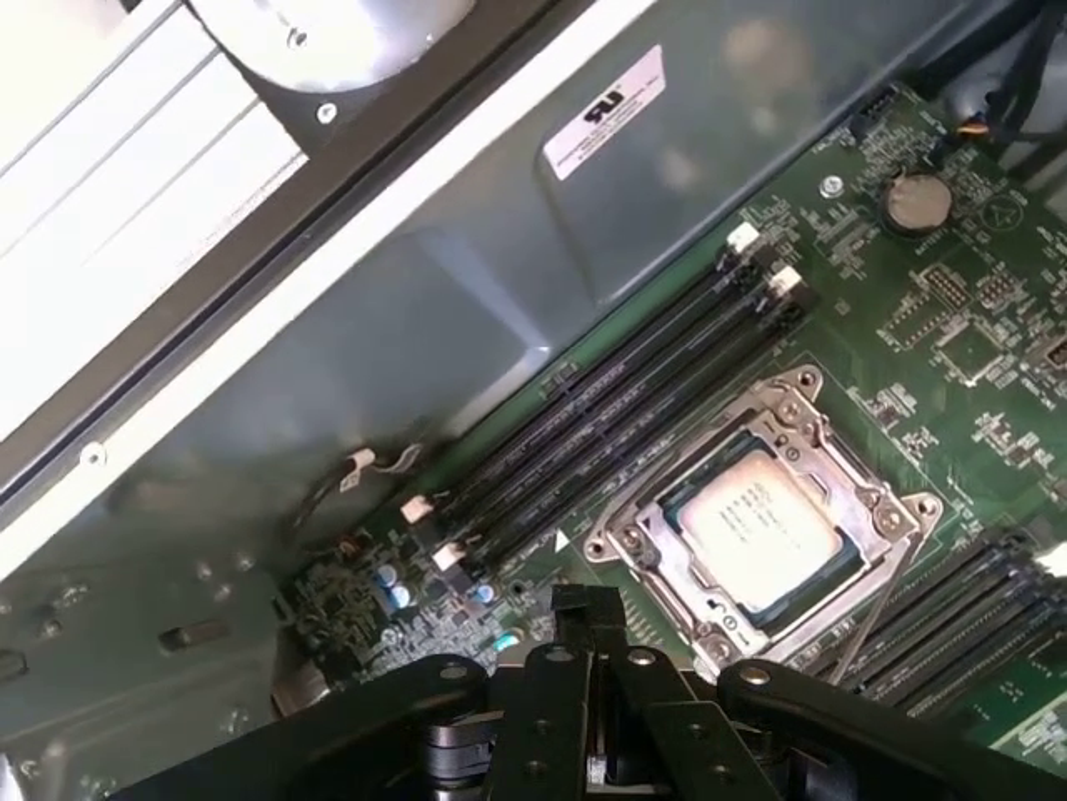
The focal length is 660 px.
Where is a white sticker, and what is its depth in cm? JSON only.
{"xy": [642, 84], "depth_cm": 13.4}
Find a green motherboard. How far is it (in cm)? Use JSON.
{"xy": [936, 332], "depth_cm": 21.9}
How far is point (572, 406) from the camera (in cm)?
24.1
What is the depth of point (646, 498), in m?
0.230
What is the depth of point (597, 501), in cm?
23.5
